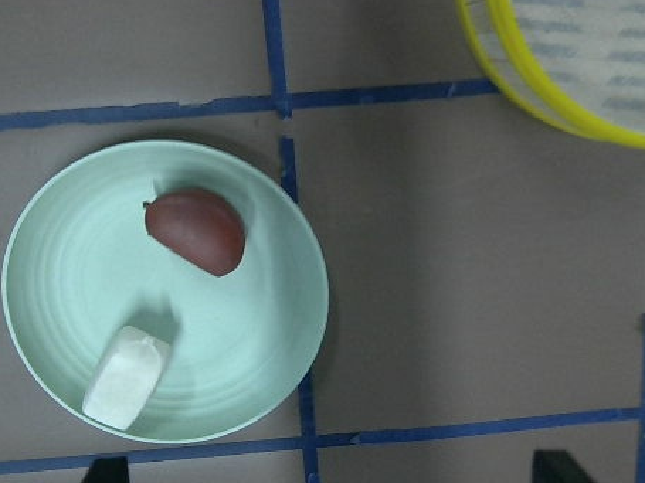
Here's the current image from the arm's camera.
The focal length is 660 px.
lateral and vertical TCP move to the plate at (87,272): 5.4 inches to the left, 0.1 inches up
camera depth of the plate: 16.8 inches
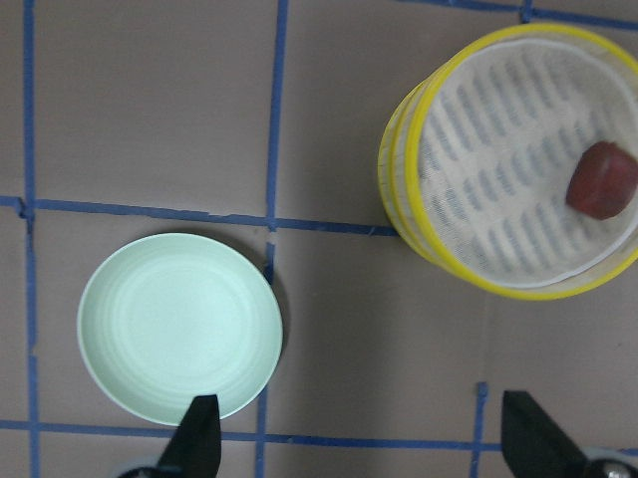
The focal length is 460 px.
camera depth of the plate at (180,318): 19.1 inches
